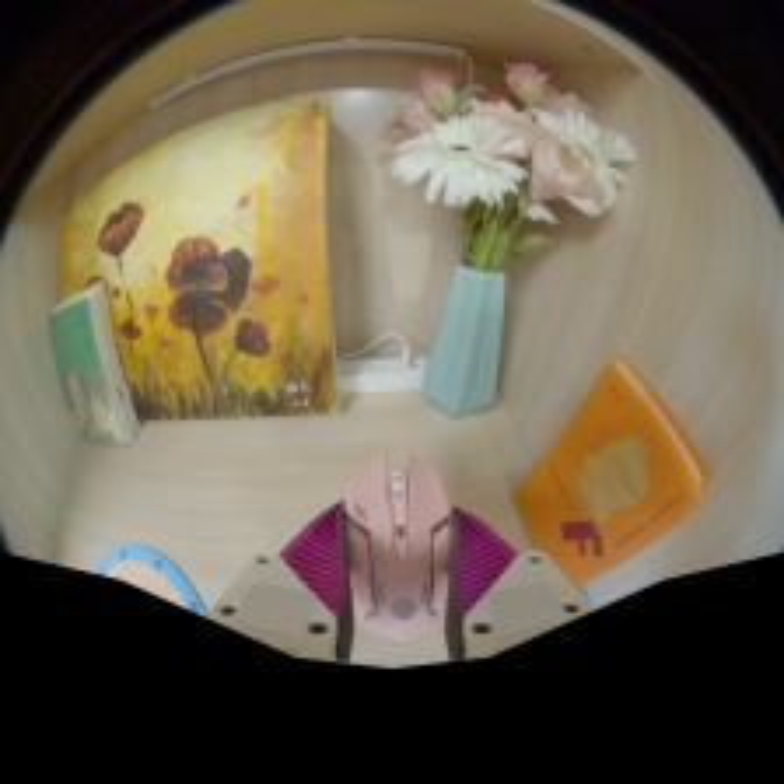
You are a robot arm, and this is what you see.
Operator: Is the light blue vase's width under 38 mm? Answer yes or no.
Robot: no
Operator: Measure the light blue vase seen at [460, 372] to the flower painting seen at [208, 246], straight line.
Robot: around 317 mm
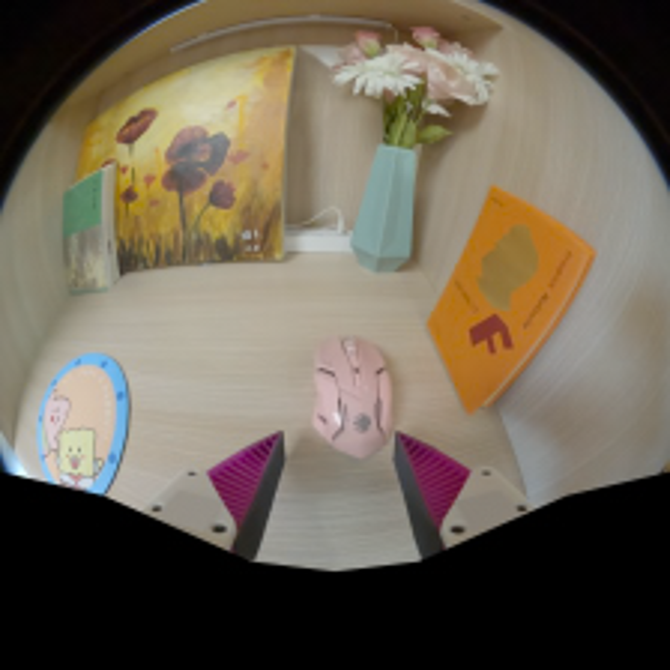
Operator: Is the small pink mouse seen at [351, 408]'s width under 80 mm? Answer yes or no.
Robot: yes
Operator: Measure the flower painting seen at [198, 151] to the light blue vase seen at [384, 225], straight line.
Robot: around 309 mm
